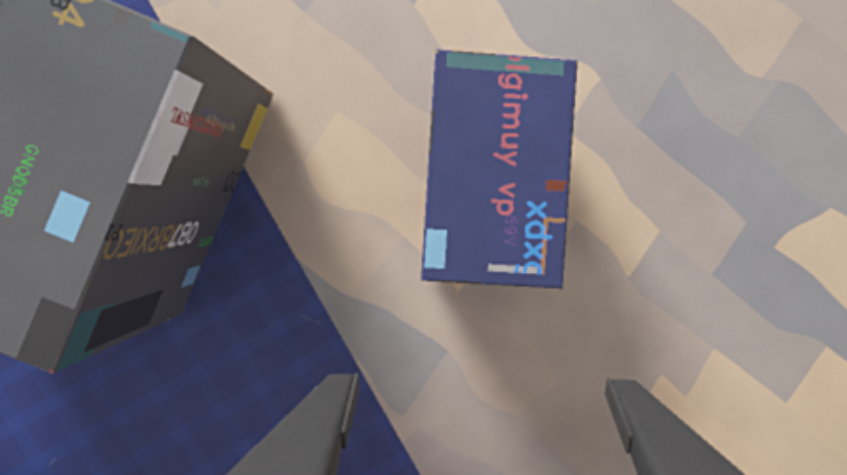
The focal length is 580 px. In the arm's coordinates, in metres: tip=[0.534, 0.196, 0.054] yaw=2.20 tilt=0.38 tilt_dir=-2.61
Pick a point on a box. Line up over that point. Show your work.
Box: pixel (499, 169)
Where the gripper would land: (459, 311)
Error right in the picture ≈ 0.007 m
Error up in the picture ≈ 0.054 m
Picture right, in the arm's axes = (cos(yaw), sin(yaw)) = (cos(2.20), sin(2.20)) = (-0.589, 0.808)
Picture up, in the arm's axes = (-sin(yaw), cos(yaw)) = (-0.808, -0.589)
Move = error right · picture right + error up · picture up = 0.007 · (-0.589, 0.808) + 0.054 · (-0.808, -0.589) = (-0.048, -0.026) m
Target = tip + move = (0.534, 0.196) + (-0.048, -0.026) = (0.486, 0.170) m
Distance to move = √((-0.048)² + (-0.026)²) = 0.055 m
Already lined up (within 0.02 m)? 0.055 ≥ 0.02, so no
